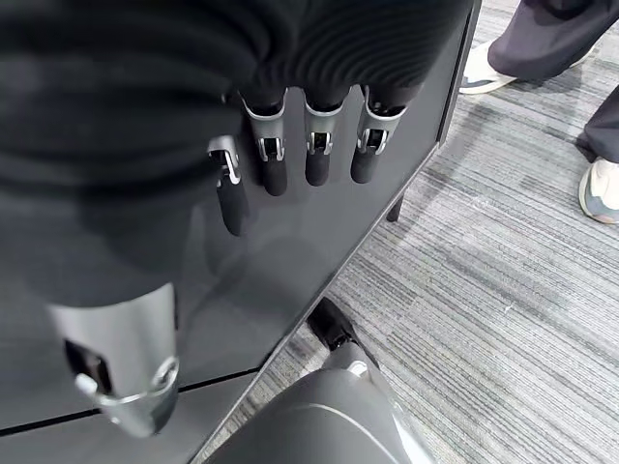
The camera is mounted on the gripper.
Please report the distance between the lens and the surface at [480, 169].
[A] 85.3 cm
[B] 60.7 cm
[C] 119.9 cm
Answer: B
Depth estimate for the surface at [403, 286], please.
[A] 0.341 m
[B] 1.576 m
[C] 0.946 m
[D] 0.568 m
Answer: D
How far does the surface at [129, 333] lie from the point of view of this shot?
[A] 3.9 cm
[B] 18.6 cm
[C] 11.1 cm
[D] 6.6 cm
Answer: D
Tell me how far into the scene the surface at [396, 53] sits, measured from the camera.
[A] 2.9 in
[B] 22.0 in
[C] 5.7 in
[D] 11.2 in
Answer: A
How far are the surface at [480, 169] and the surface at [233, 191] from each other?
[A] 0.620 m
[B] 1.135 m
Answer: A
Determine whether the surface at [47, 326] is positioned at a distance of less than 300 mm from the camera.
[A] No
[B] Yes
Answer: B
